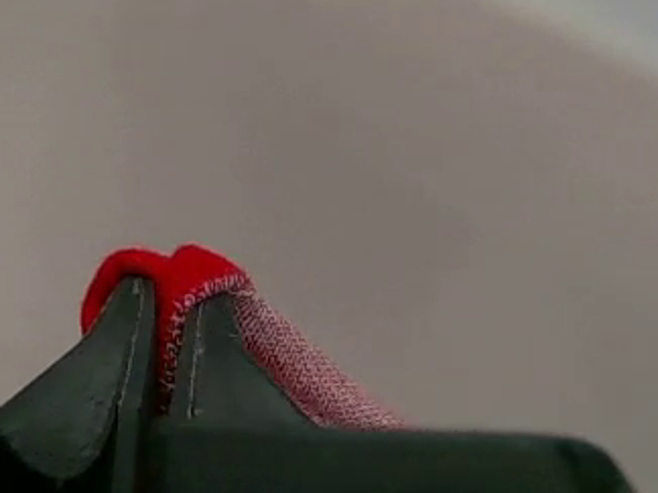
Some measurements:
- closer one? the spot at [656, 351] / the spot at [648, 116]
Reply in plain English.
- The spot at [648, 116] is closer.
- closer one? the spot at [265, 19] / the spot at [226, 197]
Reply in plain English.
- The spot at [265, 19] is closer.
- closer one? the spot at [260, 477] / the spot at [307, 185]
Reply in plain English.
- The spot at [260, 477] is closer.
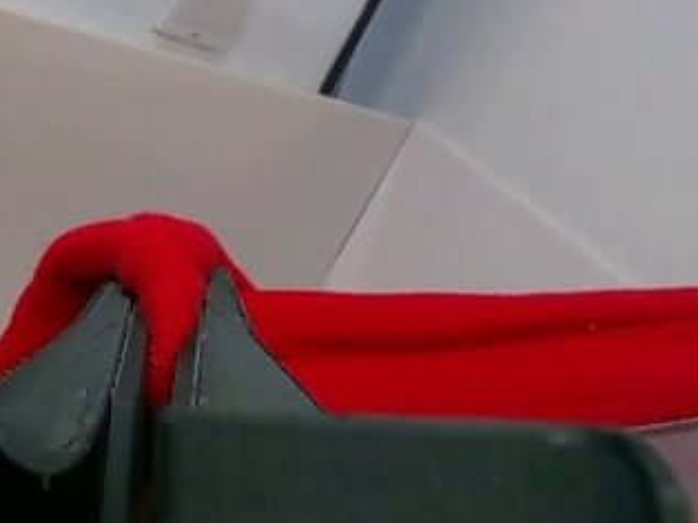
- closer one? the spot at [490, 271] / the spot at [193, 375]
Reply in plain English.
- The spot at [193, 375] is closer.
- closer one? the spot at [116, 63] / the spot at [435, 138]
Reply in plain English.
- The spot at [116, 63] is closer.
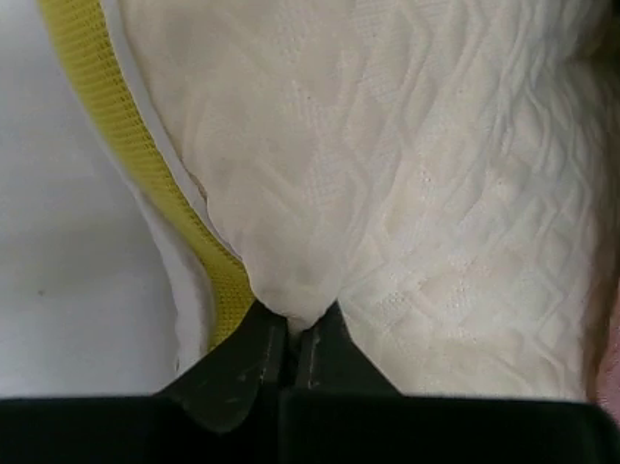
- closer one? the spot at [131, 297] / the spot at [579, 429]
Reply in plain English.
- The spot at [579, 429] is closer.
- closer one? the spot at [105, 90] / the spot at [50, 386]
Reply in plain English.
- The spot at [105, 90] is closer.
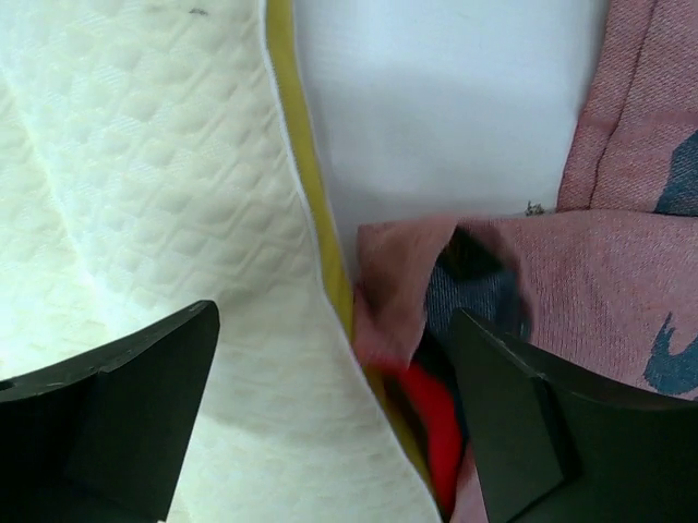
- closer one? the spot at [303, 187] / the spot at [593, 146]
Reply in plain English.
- The spot at [303, 187] is closer.
